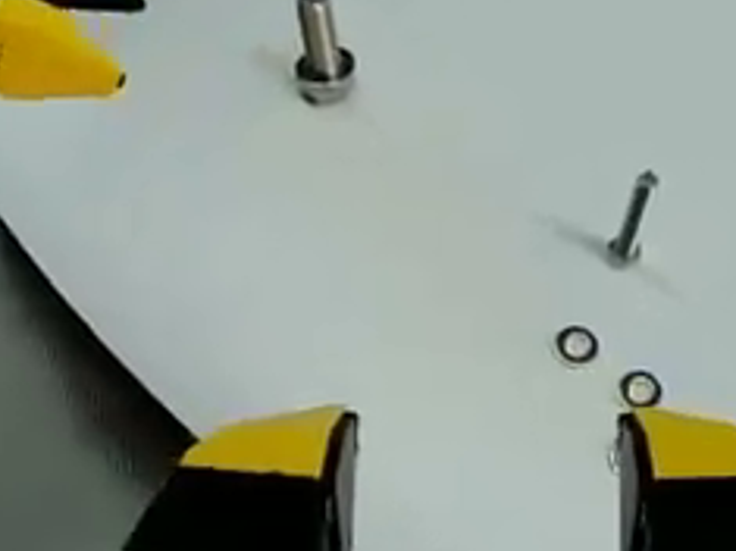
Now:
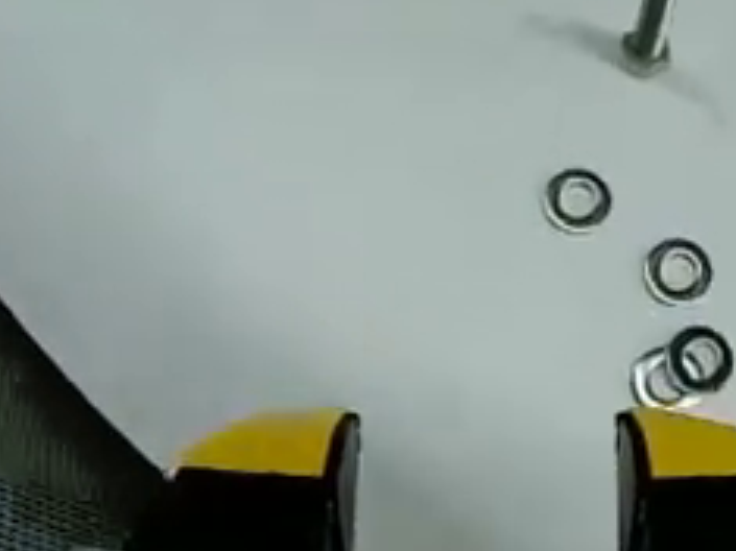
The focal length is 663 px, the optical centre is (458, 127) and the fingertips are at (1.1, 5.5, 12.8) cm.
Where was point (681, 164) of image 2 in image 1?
[645, 326]
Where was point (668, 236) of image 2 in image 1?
[634, 369]
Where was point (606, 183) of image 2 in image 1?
[595, 336]
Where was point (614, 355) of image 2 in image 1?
[595, 444]
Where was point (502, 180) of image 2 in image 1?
[518, 335]
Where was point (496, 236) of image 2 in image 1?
[512, 373]
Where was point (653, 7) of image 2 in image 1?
[630, 225]
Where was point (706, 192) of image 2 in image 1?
[660, 344]
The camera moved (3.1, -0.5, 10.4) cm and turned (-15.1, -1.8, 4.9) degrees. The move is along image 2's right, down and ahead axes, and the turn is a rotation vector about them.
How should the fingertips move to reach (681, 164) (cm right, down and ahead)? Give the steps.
Match in image 1: (645, 326)
Lens distortion: too large to triangulate
Estimated depth ≈ 18.9 cm
Right of the camera ≈ 6.6 cm
Down from the camera ≈ 1.1 cm
From the fingertips = (right, down, depth) - fingertips = (6.6, 1.1, 18.9) - (1.1, 5.5, 12.8) = (5.5, -4.4, 6.1) cm
If I closed now, would that point be between the fingertips? no
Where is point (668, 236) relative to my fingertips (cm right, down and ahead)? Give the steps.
Match in image 1: (634, 369)
Lens distortion: too large to triangulate
Estimated depth ≈ 17.9 cm
Right of the camera ≈ 5.9 cm
Down from the camera ≈ 3.1 cm
From the fingertips = (right, down, depth) - fingertips = (5.9, 3.1, 17.9) - (1.1, 5.5, 12.8) = (4.8, -2.4, 5.1) cm
If I closed now, would that point be between the fingertips? no
